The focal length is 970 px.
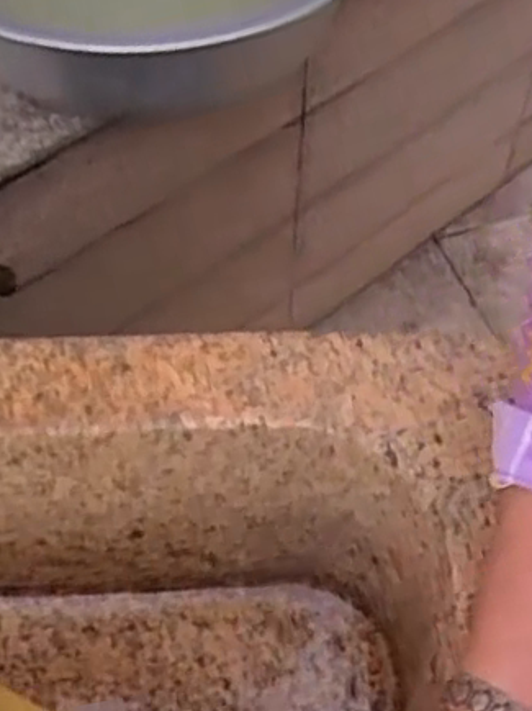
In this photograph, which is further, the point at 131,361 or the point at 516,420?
the point at 131,361

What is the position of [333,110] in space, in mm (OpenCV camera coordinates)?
(77, -276, 1107)

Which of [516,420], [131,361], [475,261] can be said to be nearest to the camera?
[516,420]

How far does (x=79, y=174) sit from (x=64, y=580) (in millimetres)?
441

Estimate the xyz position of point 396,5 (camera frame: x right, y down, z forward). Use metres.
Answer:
(0.144, -0.381, 1.072)

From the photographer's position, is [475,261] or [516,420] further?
[475,261]

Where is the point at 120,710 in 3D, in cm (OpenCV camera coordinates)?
(-8.5, 20.8, 55.7)

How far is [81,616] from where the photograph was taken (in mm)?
582

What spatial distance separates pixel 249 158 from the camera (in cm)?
105.0

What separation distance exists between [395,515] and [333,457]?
0.140 feet

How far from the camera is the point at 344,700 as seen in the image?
1.813ft

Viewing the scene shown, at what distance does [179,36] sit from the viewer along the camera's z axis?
2.332ft

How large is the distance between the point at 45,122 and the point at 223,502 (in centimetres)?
47.9

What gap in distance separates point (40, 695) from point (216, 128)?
1.954ft

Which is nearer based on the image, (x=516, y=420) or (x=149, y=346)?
(x=516, y=420)

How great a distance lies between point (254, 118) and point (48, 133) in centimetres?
24.1

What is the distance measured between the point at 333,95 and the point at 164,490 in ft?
2.324

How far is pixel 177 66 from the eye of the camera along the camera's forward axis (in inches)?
30.18

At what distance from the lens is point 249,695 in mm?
560

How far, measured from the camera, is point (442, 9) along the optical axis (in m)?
1.138

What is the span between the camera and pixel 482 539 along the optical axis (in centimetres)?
41.0

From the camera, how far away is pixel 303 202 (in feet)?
3.895

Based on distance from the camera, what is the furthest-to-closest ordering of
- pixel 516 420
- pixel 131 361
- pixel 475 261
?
pixel 475 261, pixel 131 361, pixel 516 420
